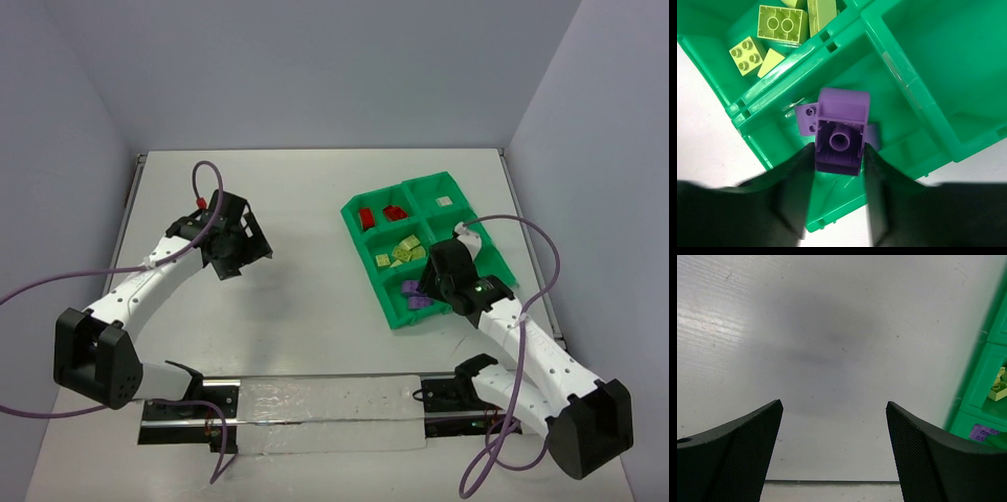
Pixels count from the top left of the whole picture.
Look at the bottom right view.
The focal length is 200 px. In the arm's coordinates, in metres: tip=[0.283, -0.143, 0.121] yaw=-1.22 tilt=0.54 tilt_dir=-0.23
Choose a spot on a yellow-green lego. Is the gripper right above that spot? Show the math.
Yellow-green lego: pixel (999, 389)
Spot straight below the gripper: (808, 356)
Offset right in the picture ≈ 0.324 m
Offset up in the picture ≈ -0.080 m
Picture right, in the arm's axes = (cos(yaw), sin(yaw)) = (cos(-1.22), sin(-1.22)) = (0.344, -0.939)
Picture up, in the arm's axes = (-sin(yaw), cos(yaw)) = (0.939, 0.344)
Move = offset right * picture right + offset up * picture up = 0.324 * (0.344, -0.939) + (-0.080) * (0.939, 0.344) = (0.036, -0.332) m
Target = tip + move = (0.283, -0.143) + (0.036, -0.332) = (0.319, -0.475) m
Distance to move = sqrt(0.036^2 + (-0.332)^2) = 0.334 m
Lined up (within 0.02 m)? 0.334 >= 0.02, so no
